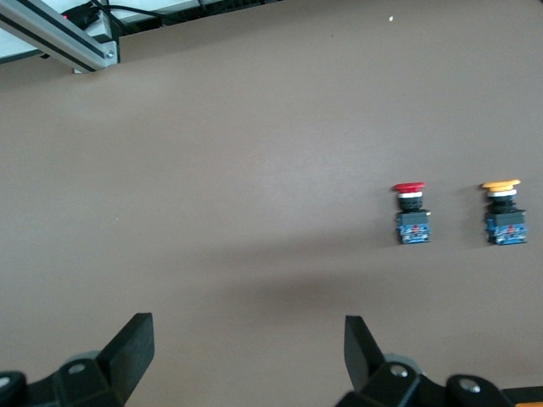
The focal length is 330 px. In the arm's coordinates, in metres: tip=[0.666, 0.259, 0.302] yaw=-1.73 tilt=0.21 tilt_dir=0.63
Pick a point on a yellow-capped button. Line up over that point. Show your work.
Yellow-capped button: pixel (502, 213)
Spot straight below the gripper: (296, 252)
Gap right in the image: about 0.262 m
Gap up in the image: about 0.050 m
Image right, in the arm's axes = (cos(yaw), sin(yaw)) = (cos(-1.73), sin(-1.73)) = (-0.159, -0.987)
Image up, in the arm's axes = (-sin(yaw), cos(yaw)) = (0.987, -0.159)
Move = gap right * image right + gap up * image up = 0.262 * (-0.159, -0.987) + 0.050 * (0.987, -0.159) = (0.008, -0.267) m
New position = tip + move = (0.666, 0.259) + (0.008, -0.267) = (0.674, -0.008) m
Distance to move = sqrt(0.008^2 + (-0.267)^2) = 0.267 m
Lined up already (within 0.02 m)? 0.267 >= 0.02, so no
